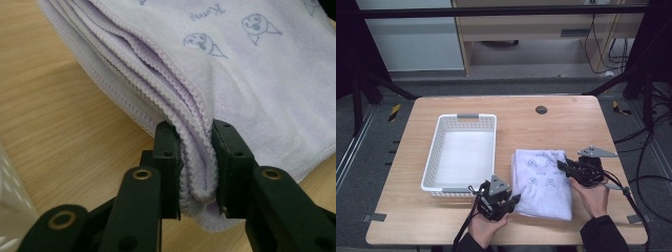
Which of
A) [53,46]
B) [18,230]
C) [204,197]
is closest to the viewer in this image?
[204,197]

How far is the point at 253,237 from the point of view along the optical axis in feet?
0.233

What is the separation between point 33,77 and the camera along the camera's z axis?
0.193 m

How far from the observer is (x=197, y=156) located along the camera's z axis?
9.0 cm

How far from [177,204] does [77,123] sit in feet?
0.419

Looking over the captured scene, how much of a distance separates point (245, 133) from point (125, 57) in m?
0.068

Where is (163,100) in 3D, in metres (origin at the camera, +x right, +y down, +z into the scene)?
(-0.002, -0.010, 0.091)

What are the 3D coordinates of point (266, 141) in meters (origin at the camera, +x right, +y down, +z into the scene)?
(0.051, 0.008, 0.118)

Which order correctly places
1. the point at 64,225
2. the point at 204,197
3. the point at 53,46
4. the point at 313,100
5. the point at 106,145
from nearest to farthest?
the point at 64,225
the point at 204,197
the point at 313,100
the point at 106,145
the point at 53,46

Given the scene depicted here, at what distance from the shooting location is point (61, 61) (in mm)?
207

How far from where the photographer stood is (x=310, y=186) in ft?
0.607

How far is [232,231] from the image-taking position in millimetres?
156

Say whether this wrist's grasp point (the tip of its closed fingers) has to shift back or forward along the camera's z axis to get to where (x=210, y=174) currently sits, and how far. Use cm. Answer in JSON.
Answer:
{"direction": "back", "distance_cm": 2.4}

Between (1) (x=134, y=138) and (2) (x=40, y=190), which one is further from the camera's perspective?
(1) (x=134, y=138)

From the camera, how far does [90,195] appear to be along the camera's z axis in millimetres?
152

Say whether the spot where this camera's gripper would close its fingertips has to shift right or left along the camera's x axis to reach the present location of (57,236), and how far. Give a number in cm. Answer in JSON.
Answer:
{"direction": "left", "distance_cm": 3.6}

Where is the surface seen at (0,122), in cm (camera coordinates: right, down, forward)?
(-12.4, -0.3, 16.8)

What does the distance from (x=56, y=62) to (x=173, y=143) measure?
172 millimetres

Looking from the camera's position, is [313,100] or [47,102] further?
[47,102]

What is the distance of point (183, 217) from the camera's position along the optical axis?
155mm

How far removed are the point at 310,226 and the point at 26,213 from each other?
0.401 feet

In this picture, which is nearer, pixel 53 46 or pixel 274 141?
pixel 274 141

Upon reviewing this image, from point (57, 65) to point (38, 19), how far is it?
0.224ft

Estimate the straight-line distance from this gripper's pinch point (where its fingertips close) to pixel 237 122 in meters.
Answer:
0.024

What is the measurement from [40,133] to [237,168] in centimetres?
15.0

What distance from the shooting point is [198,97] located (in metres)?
0.093

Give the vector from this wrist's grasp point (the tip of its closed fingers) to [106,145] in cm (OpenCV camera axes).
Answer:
(-5.7, 1.3, 6.1)
